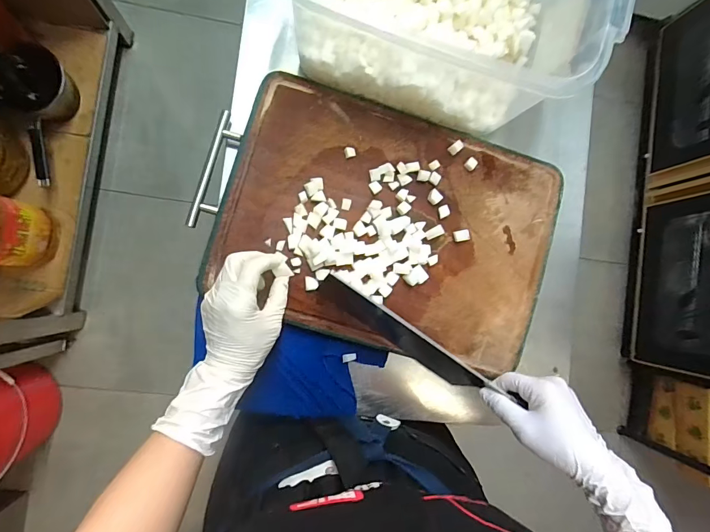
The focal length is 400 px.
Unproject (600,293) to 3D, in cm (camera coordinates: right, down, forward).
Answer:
(84.3, 9.4, 135.9)

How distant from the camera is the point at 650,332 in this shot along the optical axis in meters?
1.231

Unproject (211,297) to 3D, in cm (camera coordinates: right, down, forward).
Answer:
(-14.0, 3.1, 38.7)

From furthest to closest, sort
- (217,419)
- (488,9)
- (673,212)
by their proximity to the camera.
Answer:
(673,212) > (488,9) > (217,419)

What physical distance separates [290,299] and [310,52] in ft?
0.951

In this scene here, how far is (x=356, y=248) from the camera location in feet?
1.580

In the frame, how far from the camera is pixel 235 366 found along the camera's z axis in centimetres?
38.2

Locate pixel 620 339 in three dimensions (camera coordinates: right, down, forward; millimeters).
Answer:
(908, 252, 1355)

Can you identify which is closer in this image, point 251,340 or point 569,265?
point 251,340

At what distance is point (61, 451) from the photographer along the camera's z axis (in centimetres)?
116.4

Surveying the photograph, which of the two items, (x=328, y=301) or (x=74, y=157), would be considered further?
(x=74, y=157)

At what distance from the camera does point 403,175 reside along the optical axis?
49.7 cm

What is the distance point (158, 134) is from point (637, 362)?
5.720 ft

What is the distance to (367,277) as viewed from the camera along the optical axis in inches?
18.97

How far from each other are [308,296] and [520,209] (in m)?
0.295

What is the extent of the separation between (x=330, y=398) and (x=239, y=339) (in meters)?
0.179

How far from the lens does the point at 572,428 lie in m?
0.362

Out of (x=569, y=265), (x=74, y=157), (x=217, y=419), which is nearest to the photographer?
(x=217, y=419)

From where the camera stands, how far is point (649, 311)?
1.243m

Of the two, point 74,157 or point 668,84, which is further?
point 668,84

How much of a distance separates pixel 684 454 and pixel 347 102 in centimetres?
139.4

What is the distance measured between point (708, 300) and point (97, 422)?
1876mm

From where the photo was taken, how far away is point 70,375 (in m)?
1.177
